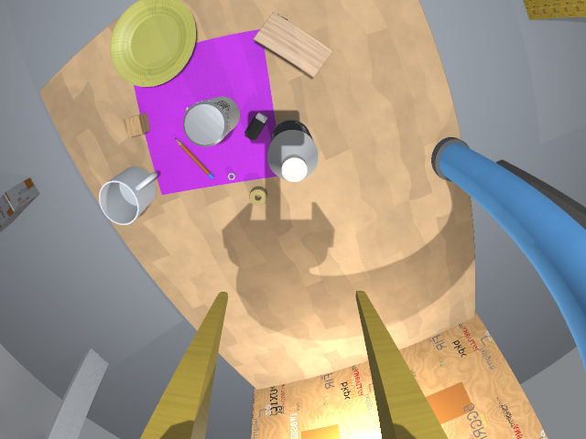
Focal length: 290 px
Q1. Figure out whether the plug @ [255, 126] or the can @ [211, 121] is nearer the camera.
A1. The can is the nearer one.

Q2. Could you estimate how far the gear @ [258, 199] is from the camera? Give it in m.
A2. Roughly 0.544m.

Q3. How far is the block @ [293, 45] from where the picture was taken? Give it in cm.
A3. Maybe 39.7cm.

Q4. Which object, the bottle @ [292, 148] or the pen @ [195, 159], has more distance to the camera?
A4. The pen is more distant.

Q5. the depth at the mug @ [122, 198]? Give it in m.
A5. That's 0.534m.

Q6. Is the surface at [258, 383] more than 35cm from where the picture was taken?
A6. Yep

